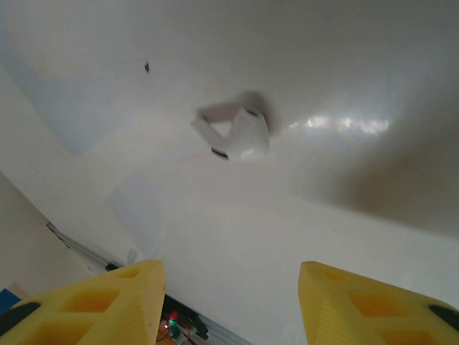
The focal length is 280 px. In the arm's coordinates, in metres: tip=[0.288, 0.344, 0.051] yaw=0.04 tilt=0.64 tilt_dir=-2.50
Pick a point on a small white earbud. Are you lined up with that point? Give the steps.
Small white earbud: at (240, 135)
Where the gripper would land, going straight down: (277, 201)
Error right in the picture: about -0.013 m
Error up in the picture: about 0.037 m
Picture right, in the arm's axes = (cos(yaw), sin(yaw)) = (cos(0.04), sin(0.04)) = (0.999, 0.040)
Picture up, in the arm's axes = (-sin(yaw), cos(yaw)) = (-0.040, 0.999)
Move = error right * picture right + error up * picture up = -0.013 * (0.999, 0.040) + 0.037 * (-0.040, 0.999) = (-0.014, 0.036) m
Target = tip + move = (0.288, 0.344) + (-0.014, 0.036) = (0.274, 0.380) m
Distance to move = sqrt((-0.014)^2 + 0.036^2) = 0.039 m
Lined up (within 0.02 m)? 0.039 >= 0.02, so no
